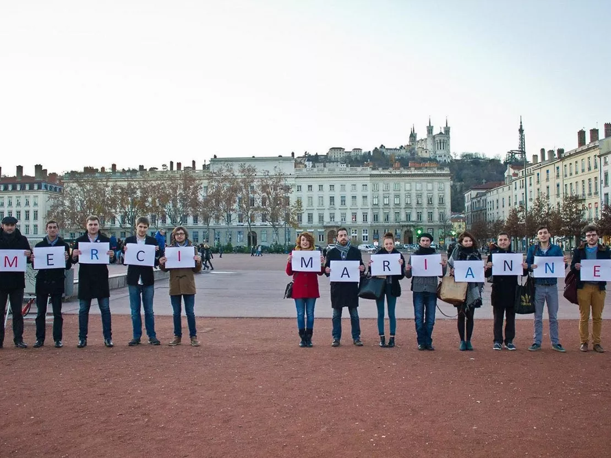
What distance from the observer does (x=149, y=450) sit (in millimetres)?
5375

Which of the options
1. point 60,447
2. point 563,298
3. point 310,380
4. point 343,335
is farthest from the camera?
point 563,298

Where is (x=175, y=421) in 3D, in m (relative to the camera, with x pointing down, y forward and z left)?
(2.09, 6.17, 1.41)

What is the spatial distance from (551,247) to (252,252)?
6813 centimetres

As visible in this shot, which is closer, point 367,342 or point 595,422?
point 595,422

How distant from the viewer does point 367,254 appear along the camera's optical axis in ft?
257

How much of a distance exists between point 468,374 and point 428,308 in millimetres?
2201

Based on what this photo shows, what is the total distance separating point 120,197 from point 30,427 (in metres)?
75.2

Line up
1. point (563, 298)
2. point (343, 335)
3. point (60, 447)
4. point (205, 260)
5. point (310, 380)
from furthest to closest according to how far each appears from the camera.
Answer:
point (205, 260) → point (563, 298) → point (343, 335) → point (310, 380) → point (60, 447)

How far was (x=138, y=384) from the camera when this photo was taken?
25.2 ft

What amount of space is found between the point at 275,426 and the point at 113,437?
5.38 ft

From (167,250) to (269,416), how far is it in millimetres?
5093

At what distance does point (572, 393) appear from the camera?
723 centimetres

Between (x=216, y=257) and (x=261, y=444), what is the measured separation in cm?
6460

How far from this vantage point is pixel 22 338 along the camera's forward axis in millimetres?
11086

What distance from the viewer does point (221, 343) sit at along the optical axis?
35.3 feet

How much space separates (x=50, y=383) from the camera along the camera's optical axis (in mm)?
7754

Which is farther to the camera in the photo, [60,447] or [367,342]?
[367,342]

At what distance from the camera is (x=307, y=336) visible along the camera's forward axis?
10.5 meters

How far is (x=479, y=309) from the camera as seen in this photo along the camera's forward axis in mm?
16797

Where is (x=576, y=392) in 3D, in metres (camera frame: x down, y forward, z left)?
(2.10, 7.28, -3.47)

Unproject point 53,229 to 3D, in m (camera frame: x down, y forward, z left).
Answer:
(0.00, 10.73, 4.76)

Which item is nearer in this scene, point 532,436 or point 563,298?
point 532,436
